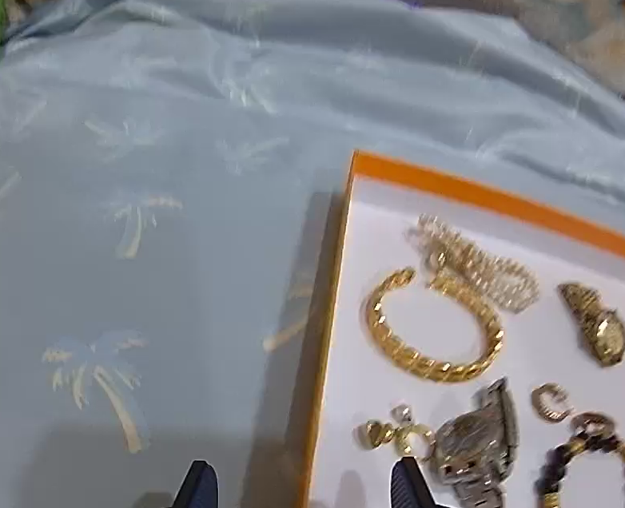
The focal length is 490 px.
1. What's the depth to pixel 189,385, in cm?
16.4cm
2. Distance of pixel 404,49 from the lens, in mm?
361mm
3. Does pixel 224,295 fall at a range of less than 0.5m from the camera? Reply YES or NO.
YES
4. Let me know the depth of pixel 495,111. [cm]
34.9cm
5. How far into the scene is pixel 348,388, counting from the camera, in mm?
173mm
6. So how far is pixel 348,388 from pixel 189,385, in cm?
5.7cm
